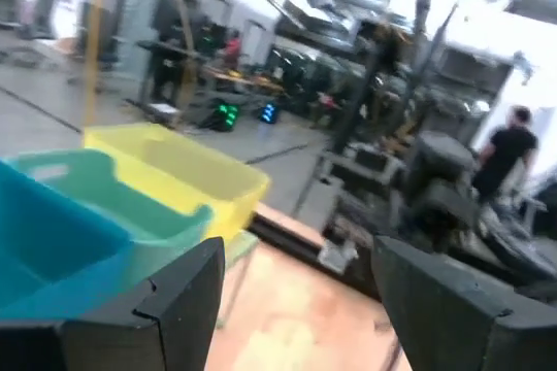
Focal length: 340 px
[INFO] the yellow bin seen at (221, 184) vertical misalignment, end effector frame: 8.7 cm down
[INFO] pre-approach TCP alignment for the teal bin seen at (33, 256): 17.8 cm to the left, 7.0 cm down
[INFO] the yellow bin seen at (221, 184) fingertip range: 33.1 cm
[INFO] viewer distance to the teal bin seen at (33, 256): 23.5 cm
